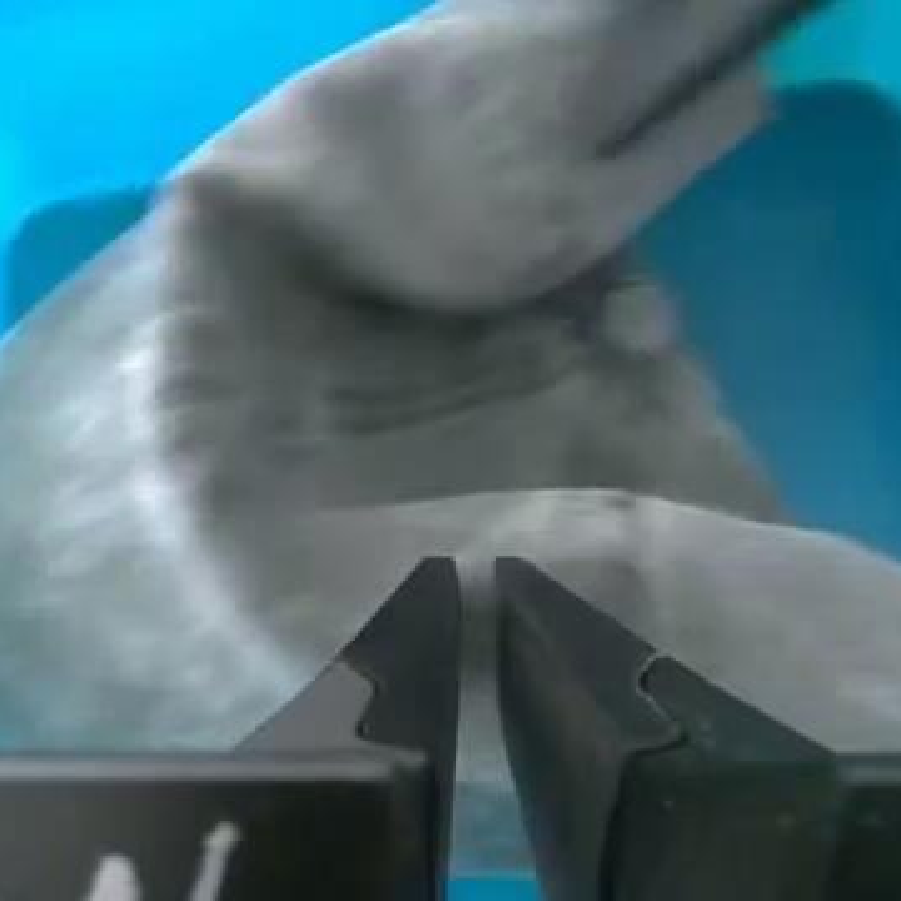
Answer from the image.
[INFO] the grey hat at (344, 429) horizontal offset from tool tip: 0.023 m to the left.
[INFO] the grey hat at (344, 429) depth (from camera): 0.170 m.
